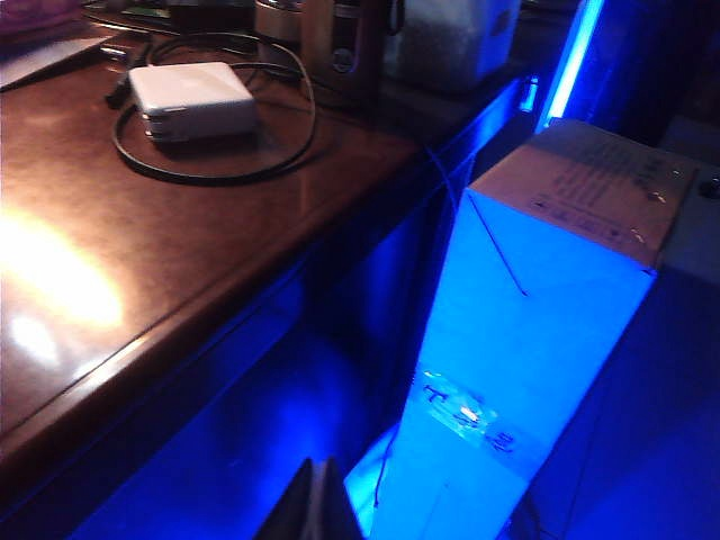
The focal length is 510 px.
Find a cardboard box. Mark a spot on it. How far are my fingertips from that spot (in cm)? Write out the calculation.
Where the fingertips would meet: pixel (318, 467), depth ~ 9.6 cm
Cardboard box: pixel (560, 231), depth ~ 28.9 cm
Forward = object depth - fingertip depth = 28.9 - 9.6 = 19.3 cm
Right of the fingertips ~ 11.8 cm
Down from the fingertips ~ -5.8 cm
Total distance = sqrt(forward**2 + right**2 + down**2) = sqrt(19.3**2 + 11.8**2 + (-5.8)**2) = 23.4 cm
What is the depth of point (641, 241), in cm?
28.5
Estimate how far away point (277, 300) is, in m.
0.29
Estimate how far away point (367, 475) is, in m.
0.94
